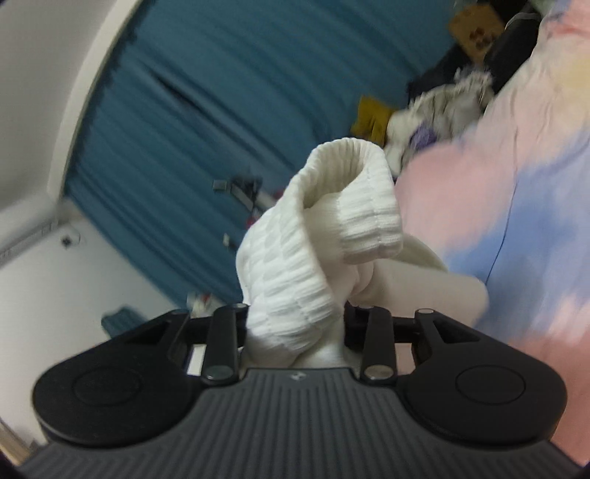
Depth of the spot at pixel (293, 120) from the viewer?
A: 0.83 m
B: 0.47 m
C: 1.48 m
C: 1.48 m
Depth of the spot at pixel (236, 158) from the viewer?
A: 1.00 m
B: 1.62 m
B: 1.62 m
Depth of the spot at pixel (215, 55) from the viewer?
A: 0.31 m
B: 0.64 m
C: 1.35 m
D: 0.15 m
C: 1.35 m
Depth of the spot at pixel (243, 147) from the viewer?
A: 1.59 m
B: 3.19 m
A: 1.59 m
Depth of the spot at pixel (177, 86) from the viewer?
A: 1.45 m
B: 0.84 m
A: 1.45 m
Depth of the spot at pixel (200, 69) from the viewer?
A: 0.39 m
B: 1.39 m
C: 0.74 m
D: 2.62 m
B: 1.39 m
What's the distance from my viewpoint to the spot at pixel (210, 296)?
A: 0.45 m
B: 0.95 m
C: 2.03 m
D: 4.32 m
C: 2.03 m
